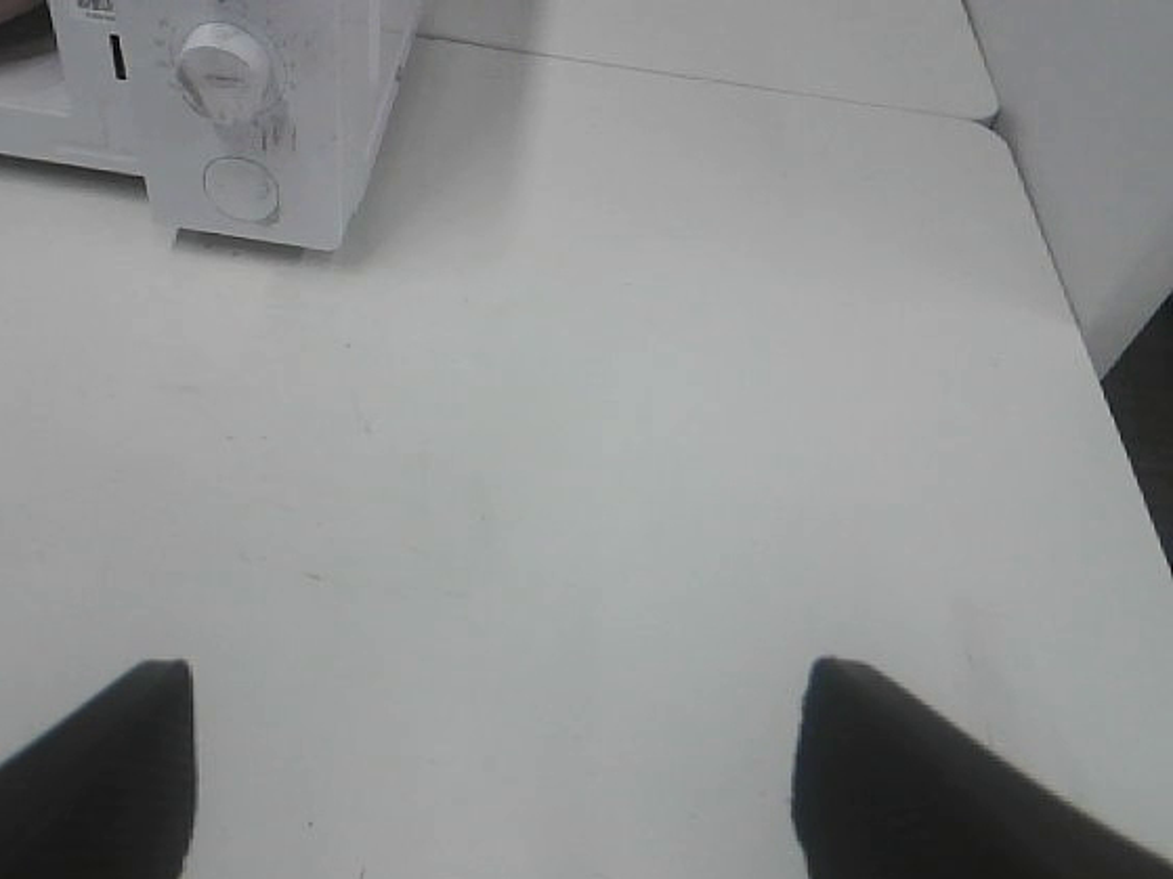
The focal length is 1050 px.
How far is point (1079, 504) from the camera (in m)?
0.49
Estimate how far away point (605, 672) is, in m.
0.40
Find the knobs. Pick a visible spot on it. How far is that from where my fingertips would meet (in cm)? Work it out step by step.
Where the fingertips would meet: pixel (502, 736), depth ≈ 12.0 cm
Knobs: pixel (225, 63), depth ≈ 42.7 cm
Ahead = object depth - fingertip depth = 42.7 - 12.0 = 30.7 cm
Right of the fingertips ≈ -11.2 cm
Down from the fingertips ≈ -19.3 cm
Distance = √(ahead² + right² + down²) = √(30.7² + (-11.2)² + (-19.3)²) = 38.0 cm
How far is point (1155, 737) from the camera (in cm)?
41.2
